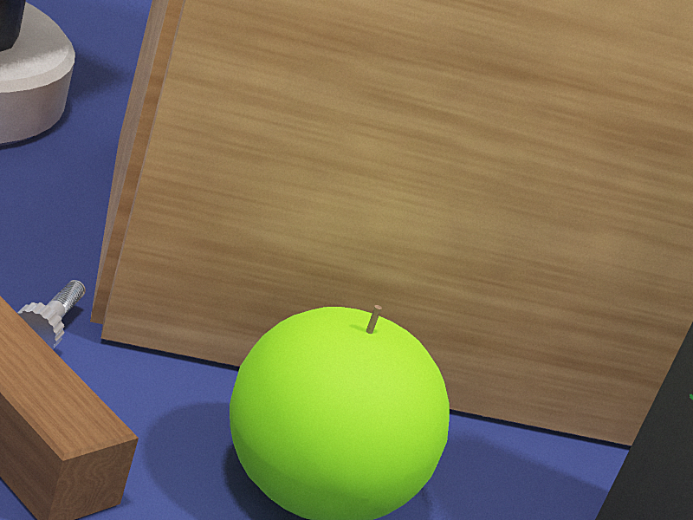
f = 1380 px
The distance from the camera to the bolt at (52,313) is 515 mm.
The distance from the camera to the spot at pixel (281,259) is 526 mm.
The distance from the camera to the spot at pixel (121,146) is 636 mm.
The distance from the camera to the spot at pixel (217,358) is 547 mm.
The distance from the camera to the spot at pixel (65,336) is 537 mm.
